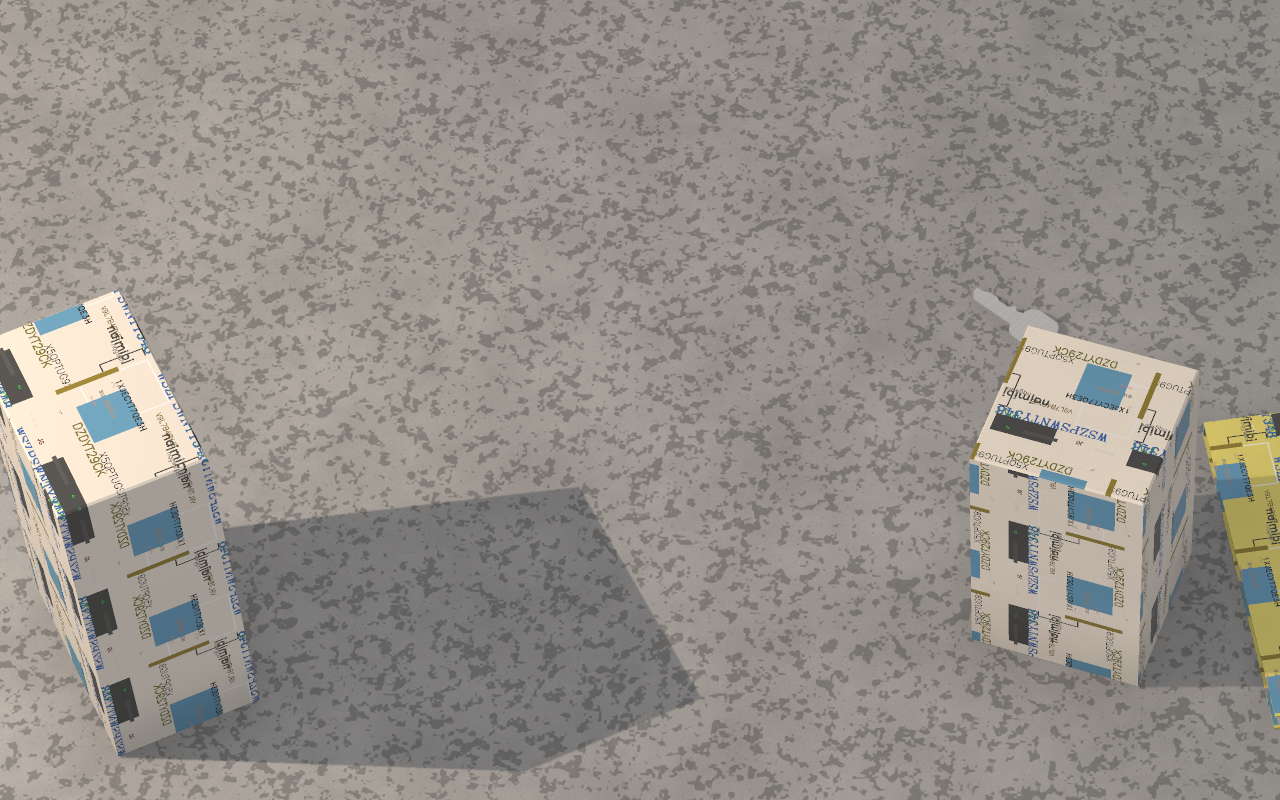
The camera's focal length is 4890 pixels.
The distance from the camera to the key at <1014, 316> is 2.10 metres.
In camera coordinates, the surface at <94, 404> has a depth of 1.90 metres.
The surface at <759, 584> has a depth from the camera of 2.03 metres.
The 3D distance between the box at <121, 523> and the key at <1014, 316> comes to 0.43 metres.
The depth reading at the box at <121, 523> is 1.88 metres.
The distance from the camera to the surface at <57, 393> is 1.90 metres.
